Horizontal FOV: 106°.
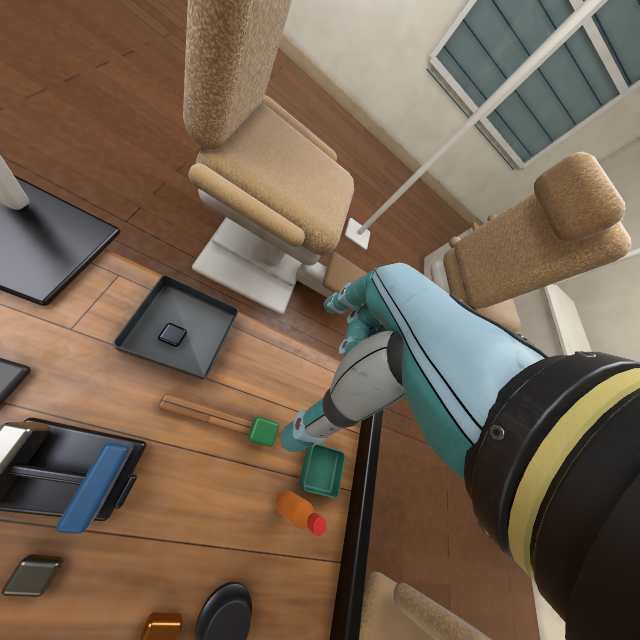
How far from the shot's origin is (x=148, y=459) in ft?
1.483

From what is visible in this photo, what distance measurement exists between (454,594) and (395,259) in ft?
9.119

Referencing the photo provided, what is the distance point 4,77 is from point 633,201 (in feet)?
17.750

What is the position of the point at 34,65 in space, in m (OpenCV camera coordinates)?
(-1.720, -1.533, 1.446)

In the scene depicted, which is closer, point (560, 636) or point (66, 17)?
point (66, 17)

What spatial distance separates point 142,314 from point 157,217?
1335 mm

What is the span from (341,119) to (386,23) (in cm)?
92.6

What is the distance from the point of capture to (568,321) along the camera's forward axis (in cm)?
216.6

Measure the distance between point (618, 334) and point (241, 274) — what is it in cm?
348.5

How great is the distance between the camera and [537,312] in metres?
2.219

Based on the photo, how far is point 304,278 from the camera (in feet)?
5.701

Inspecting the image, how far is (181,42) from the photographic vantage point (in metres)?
2.143

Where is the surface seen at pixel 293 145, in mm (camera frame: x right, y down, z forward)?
(-130, -858, 1180)

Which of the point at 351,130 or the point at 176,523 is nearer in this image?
the point at 176,523

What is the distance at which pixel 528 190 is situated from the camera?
11.950ft

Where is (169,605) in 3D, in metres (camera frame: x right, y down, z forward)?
(-0.254, 0.481, 0.404)

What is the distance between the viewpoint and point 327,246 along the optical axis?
114.0 cm

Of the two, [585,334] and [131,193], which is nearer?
[131,193]

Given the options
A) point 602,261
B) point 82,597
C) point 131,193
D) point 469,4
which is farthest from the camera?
point 469,4

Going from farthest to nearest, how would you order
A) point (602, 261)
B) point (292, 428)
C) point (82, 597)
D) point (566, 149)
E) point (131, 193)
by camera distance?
point (566, 149) > point (131, 193) > point (602, 261) > point (82, 597) > point (292, 428)

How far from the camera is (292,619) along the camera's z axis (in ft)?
1.572

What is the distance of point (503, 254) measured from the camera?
1437 mm

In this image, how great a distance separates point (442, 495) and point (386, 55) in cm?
461.9
